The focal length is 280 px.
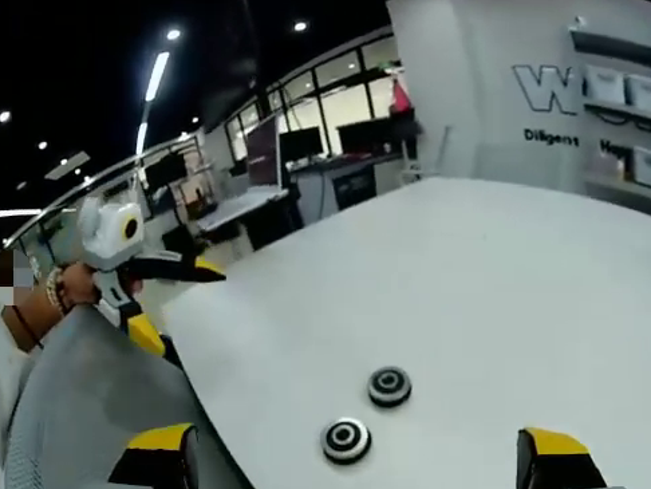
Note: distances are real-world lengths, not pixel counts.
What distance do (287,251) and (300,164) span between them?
7.215 ft

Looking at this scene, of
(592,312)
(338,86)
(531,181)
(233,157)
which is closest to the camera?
(592,312)

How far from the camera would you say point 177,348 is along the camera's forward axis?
405 mm

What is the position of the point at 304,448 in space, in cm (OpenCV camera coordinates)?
(-2.4, 18.4, 21.0)

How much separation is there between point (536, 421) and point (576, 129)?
2.493 meters

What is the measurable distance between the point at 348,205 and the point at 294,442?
7.119 feet

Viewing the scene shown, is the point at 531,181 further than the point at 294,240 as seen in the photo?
Yes

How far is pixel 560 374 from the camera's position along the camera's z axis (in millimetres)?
197

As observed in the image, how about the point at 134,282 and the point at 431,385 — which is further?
the point at 134,282

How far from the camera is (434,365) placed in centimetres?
26.9

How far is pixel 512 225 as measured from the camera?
0.564m

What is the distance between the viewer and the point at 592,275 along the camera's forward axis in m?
0.323

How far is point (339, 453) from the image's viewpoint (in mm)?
185

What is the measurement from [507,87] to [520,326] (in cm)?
232.1

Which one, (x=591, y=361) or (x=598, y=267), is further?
(x=598, y=267)

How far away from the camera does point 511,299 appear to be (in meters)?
0.334

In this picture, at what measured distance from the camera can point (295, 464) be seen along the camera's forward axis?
7.72 inches

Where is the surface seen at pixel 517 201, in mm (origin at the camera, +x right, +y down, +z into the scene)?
(589, -159, 733)

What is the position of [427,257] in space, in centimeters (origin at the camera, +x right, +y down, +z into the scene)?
(18.9, 2.2, 50.0)

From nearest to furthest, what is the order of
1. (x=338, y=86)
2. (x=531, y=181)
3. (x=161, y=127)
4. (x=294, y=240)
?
1. (x=294, y=240)
2. (x=531, y=181)
3. (x=338, y=86)
4. (x=161, y=127)

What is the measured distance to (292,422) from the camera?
0.792 ft

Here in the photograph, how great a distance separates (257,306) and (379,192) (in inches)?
83.24

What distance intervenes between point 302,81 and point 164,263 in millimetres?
4350
